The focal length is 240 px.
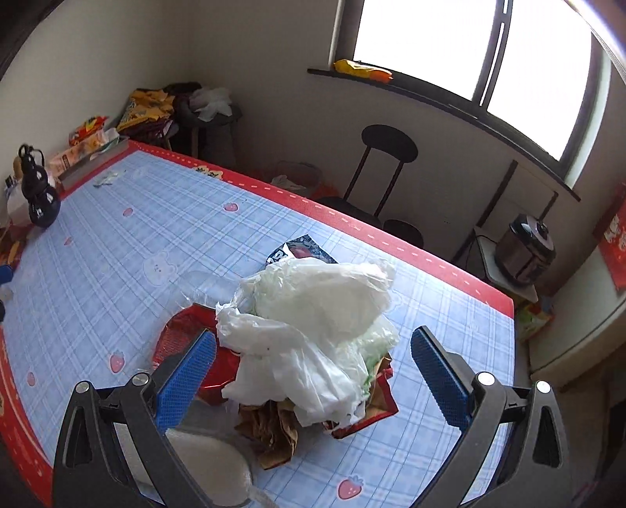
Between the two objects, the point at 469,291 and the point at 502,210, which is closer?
the point at 469,291

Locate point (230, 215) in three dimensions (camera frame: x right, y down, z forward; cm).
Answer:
(-14.0, -7.7, 39.7)

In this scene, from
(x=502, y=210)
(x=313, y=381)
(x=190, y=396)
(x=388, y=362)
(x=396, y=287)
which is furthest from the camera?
(x=502, y=210)

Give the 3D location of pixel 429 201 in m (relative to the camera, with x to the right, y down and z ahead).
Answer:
(0.615, -0.305, 1.129)

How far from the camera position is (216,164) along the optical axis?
122.9cm

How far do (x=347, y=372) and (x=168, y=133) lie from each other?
3.676ft

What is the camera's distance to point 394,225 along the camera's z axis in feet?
4.023

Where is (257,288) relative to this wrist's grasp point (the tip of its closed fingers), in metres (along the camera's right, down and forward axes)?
(-0.032, -0.021, 0.004)

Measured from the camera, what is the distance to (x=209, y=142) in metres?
1.125

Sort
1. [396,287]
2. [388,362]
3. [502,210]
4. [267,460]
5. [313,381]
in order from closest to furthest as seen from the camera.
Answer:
[313,381] < [267,460] < [388,362] < [396,287] < [502,210]

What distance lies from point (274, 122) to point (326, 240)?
0.996 metres

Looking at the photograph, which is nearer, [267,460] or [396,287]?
[267,460]

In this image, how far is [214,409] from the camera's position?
0.183 meters

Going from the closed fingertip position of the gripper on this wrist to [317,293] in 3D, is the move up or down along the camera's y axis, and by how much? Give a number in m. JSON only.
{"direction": "up", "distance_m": 0.020}

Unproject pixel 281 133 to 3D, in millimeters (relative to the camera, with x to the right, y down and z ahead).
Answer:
(-155, -657, 1121)

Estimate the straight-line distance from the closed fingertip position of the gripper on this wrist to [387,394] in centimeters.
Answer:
12.3

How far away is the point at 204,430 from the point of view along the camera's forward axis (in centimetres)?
16.7

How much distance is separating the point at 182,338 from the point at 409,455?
0.908 feet

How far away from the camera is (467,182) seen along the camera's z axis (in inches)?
37.96

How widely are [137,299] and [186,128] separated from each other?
1.026 meters

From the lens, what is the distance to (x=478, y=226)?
107.7cm

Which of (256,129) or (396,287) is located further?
(256,129)

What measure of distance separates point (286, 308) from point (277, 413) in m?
0.104

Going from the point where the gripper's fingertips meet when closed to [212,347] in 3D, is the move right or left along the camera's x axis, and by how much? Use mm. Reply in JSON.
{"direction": "left", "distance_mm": 48}

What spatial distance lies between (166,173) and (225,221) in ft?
0.864

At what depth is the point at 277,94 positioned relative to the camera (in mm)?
968

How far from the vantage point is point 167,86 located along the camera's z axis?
0.835 m
